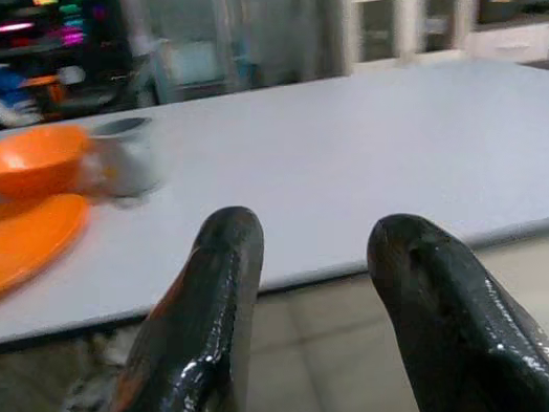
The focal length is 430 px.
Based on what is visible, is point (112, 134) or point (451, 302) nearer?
point (451, 302)

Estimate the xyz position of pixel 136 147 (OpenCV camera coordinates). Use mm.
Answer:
(-154, -66, 483)

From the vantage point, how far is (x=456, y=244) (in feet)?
0.250

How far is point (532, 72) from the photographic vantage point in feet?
2.723

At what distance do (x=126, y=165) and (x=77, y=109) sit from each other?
55.7 cm

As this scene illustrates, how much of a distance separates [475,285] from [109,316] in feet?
1.006

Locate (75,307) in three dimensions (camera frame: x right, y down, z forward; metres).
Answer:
(-0.152, 0.078, 0.334)

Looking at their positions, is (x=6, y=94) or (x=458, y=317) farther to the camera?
(x=6, y=94)

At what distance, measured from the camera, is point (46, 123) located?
0.944 metres

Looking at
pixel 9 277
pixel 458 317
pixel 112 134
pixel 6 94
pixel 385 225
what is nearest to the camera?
pixel 458 317

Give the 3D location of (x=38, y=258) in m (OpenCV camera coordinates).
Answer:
(-0.214, 0.047, 0.395)

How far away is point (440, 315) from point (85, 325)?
31.0 cm

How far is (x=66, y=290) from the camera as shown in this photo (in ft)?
1.161

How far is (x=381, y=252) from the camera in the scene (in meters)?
0.094

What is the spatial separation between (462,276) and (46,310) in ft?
1.127

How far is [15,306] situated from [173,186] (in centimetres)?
21.5

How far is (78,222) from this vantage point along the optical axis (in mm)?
429

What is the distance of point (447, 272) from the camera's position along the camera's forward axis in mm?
69

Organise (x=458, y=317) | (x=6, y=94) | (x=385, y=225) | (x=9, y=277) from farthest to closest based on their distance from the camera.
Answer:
(x=6, y=94) > (x=9, y=277) > (x=385, y=225) > (x=458, y=317)

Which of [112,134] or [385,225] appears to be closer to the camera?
[385,225]

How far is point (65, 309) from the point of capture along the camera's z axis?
333 millimetres

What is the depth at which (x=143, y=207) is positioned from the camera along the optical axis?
47.5 centimetres

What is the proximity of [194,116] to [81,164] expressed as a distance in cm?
32.0
